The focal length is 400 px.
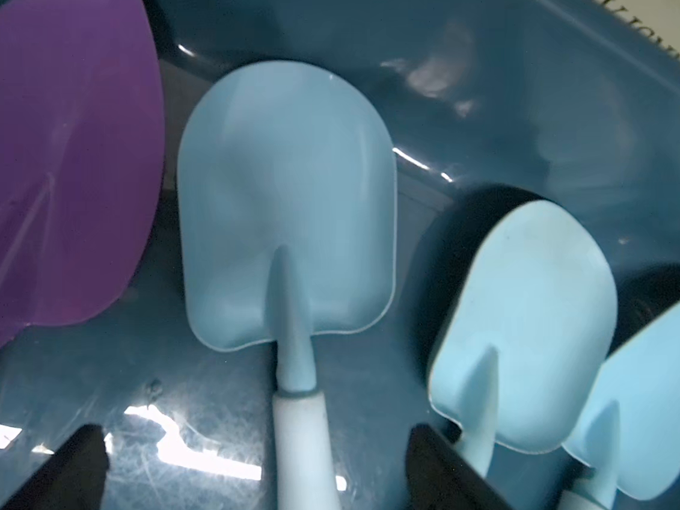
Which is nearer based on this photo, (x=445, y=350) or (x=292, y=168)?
(x=292, y=168)

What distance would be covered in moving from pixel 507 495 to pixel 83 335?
0.587ft

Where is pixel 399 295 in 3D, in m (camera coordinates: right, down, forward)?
(0.021, 0.014, 0.164)

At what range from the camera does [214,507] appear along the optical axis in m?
0.144

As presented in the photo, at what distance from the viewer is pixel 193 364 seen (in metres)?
0.134

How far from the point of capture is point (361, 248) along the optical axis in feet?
0.461

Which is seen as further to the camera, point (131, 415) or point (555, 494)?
point (555, 494)

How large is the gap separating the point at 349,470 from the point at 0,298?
5.23 inches

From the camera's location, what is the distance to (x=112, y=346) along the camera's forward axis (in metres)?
0.122

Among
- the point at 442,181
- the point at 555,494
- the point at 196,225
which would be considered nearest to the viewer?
the point at 196,225

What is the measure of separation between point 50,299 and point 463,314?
5.39 inches

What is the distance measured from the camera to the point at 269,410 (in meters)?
0.148

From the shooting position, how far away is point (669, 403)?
0.210 m

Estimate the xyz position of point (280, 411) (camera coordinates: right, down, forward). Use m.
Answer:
(-0.020, 0.047, 0.134)

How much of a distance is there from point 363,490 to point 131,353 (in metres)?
0.101

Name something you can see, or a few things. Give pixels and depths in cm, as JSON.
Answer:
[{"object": "pale-blue shovel", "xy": [286, 204], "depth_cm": 12.8}]

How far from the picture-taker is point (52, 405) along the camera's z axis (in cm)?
11.7

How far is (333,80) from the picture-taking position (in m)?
0.123
